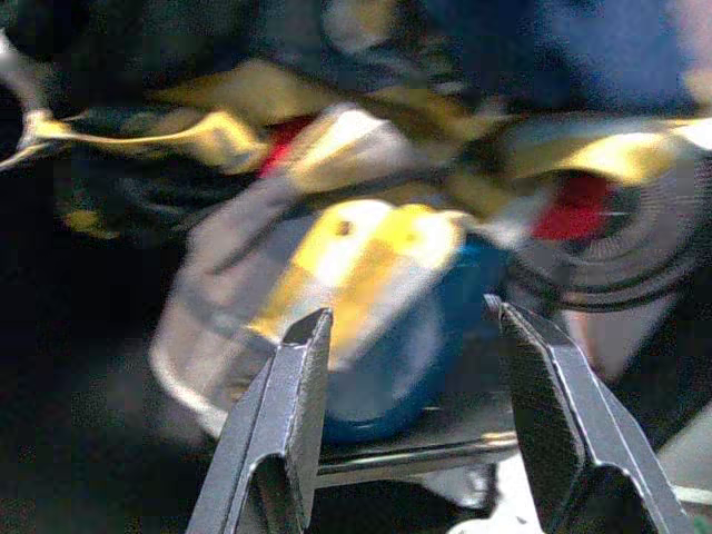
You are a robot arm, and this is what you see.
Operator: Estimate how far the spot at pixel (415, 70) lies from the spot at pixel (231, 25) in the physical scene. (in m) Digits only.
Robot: 0.092
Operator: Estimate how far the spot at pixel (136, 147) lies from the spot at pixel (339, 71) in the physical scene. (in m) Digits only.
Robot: 0.117
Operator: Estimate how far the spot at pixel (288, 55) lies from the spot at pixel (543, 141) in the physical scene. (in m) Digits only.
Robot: 0.139
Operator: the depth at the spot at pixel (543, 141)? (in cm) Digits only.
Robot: 23.6
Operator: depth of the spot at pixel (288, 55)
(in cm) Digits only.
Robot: 22.8
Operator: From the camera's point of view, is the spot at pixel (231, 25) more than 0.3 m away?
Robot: no
